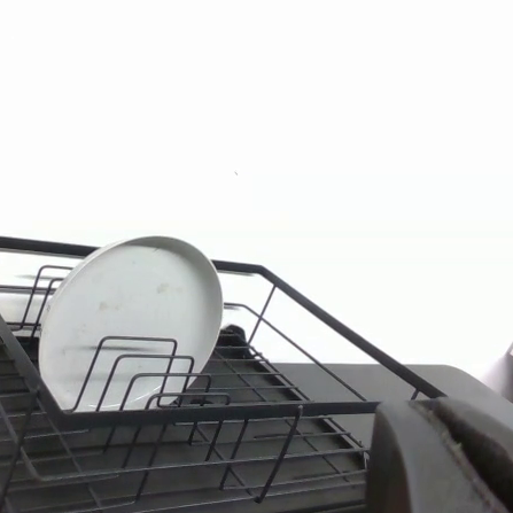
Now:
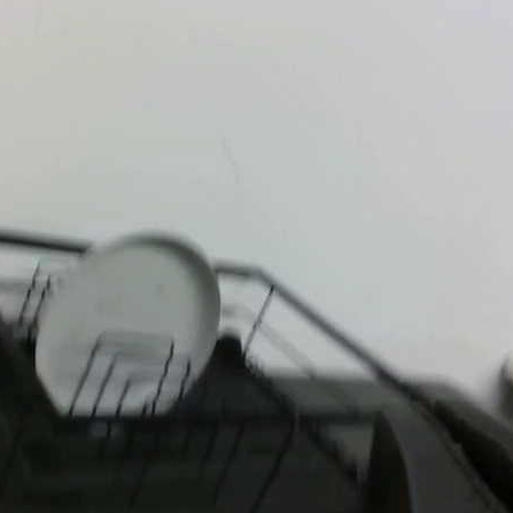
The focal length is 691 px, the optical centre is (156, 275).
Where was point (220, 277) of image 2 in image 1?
[222, 275]
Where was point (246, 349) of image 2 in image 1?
[249, 342]
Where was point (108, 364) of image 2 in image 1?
[111, 363]
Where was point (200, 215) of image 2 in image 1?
[199, 211]
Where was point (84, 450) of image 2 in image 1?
[89, 448]
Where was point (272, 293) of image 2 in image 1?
[275, 290]
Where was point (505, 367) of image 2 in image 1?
[511, 352]
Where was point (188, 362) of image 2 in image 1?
[192, 357]
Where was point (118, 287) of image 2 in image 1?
[118, 286]
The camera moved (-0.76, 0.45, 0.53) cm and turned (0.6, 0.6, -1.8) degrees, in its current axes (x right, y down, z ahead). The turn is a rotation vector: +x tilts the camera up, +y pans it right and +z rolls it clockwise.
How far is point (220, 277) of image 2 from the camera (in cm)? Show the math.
Match in image 1: (222, 275)
Lens distortion: small
Without the rotation = (222, 275) rotated by (-0.6, -0.6, 1.8) degrees = (215, 284)
Disparity in y = 284 - 277 = 7 px, too small to triangulate
Depth: about 83.7 cm
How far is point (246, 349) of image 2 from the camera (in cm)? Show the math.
Match in image 1: (249, 342)
Lens distortion: small
Without the rotation = (249, 342) rotated by (-0.6, -0.6, 1.8) degrees = (239, 352)
Disparity in x = 239 - 246 = -7 px, too small to triangulate
Depth: about 90.1 cm
